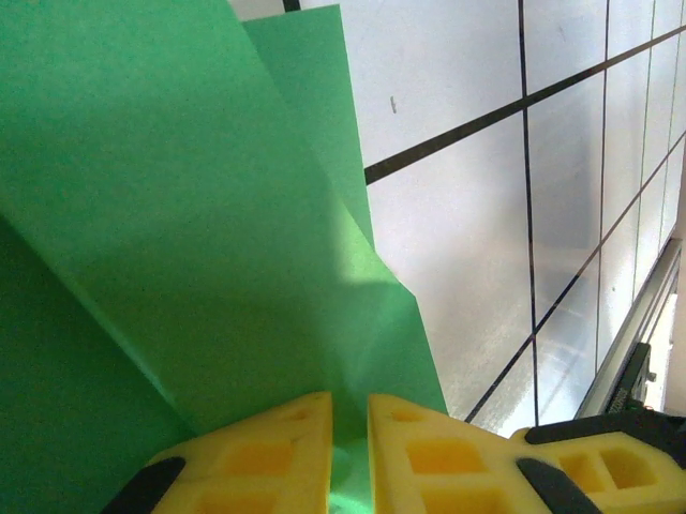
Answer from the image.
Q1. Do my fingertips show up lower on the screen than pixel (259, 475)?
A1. No.

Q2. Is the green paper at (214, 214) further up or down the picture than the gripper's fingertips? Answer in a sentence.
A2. In the picture, the green paper at (214, 214) appears further up.

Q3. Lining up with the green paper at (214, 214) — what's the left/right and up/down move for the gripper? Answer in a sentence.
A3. The offset is 2.1 centimetres to the left and 4.9 centimetres up.

